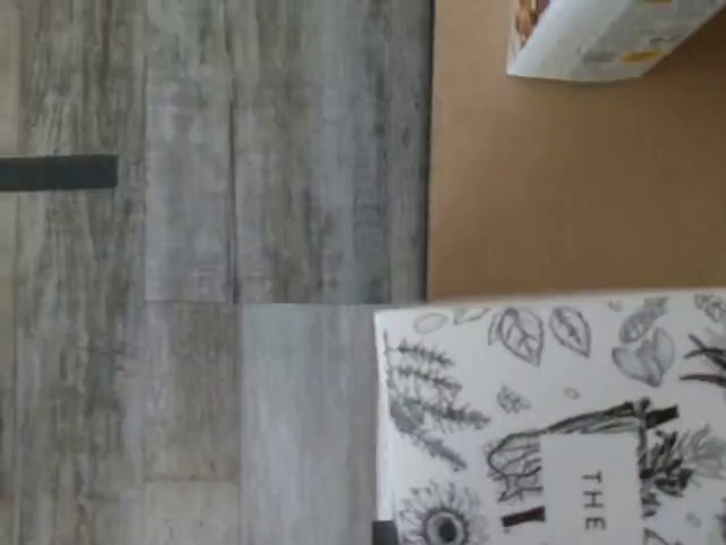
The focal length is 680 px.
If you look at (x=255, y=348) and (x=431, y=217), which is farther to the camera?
(x=255, y=348)

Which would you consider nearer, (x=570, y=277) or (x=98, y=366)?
(x=570, y=277)

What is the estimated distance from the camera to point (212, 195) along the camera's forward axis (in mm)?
377

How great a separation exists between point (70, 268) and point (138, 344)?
5.6 cm

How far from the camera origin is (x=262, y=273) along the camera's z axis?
376mm

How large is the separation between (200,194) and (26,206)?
0.10 metres

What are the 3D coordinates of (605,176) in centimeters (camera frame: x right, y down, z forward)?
(10.1, -4.7, 29.8)

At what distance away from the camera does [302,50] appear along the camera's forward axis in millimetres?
377

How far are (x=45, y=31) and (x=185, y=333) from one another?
184 millimetres

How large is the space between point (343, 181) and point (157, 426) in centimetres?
16.8

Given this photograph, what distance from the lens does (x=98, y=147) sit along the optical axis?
14.90 inches

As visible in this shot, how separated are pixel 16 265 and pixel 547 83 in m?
0.29

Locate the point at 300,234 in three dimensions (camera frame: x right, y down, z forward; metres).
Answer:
(-0.040, -0.028, 0.376)

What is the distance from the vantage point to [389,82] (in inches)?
14.78

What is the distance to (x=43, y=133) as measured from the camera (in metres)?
0.38

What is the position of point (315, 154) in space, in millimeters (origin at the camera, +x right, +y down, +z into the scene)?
(-31, -71, 376)

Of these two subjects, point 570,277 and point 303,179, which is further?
point 303,179

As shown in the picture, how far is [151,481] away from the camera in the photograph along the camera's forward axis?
376 mm

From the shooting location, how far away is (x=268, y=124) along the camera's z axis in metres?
0.38

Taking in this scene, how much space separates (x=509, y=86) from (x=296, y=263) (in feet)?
0.48

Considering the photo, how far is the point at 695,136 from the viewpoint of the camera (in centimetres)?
29.7
